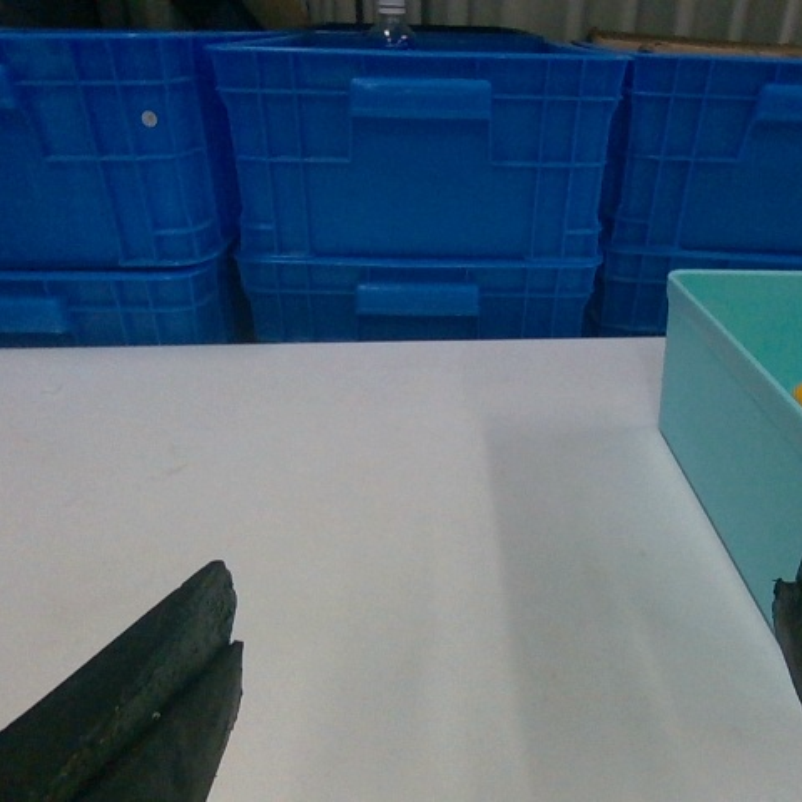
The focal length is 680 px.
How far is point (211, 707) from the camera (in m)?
0.088
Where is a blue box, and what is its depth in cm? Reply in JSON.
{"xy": [458, 146], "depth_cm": 51.6}
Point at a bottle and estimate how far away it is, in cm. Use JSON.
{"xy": [391, 32], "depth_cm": 76.2}
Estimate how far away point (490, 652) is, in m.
0.281
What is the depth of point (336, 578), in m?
0.317
